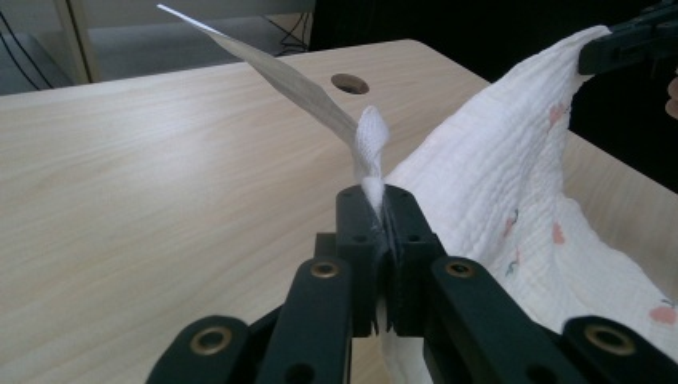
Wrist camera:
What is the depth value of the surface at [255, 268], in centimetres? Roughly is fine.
22 cm

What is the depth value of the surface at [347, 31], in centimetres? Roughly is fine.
130 cm

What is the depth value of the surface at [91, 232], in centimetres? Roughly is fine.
21 cm

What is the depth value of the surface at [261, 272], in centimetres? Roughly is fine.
22 cm

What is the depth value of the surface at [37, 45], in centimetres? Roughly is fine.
132 cm

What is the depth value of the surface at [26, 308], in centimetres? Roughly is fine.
17 cm

